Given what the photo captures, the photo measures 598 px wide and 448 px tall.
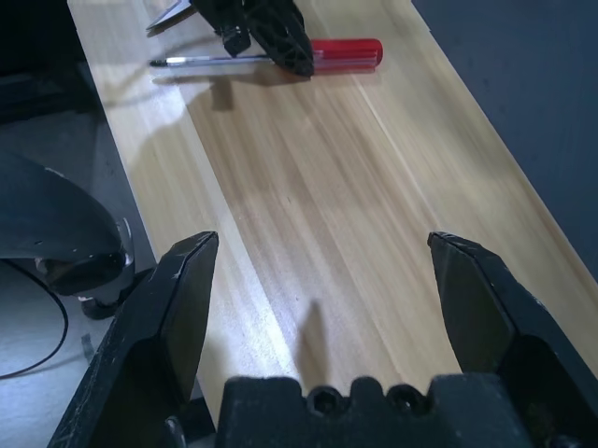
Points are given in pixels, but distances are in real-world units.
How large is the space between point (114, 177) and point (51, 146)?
0.169 meters

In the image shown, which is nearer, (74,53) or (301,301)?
(301,301)

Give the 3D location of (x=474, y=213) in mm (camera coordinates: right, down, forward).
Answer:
(135, -7, 278)

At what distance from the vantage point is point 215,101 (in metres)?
0.274

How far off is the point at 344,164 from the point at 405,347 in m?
0.132

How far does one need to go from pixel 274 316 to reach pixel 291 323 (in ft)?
0.038

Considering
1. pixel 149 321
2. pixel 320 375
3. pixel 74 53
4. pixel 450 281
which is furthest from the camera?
pixel 74 53

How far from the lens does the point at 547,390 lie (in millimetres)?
72

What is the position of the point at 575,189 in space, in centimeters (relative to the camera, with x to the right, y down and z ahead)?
(20.5, -2.3, 26.8)

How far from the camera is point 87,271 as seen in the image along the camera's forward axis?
43.6 cm

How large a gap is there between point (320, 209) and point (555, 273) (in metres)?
0.180

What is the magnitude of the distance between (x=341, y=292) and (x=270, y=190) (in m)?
0.083

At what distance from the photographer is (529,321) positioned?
78 mm

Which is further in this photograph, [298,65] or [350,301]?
[298,65]

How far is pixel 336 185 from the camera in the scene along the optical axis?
266 mm

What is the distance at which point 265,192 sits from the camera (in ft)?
0.831

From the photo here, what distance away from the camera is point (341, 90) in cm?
30.1

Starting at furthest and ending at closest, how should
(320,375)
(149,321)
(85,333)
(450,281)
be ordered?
(85,333), (320,375), (450,281), (149,321)

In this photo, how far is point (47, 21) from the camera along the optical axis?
81.0 centimetres

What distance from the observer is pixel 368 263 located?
0.812ft

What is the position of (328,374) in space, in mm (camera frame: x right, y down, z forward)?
(20, 90, 217)

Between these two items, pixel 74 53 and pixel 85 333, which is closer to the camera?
pixel 85 333

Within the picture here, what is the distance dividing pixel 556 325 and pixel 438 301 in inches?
6.96
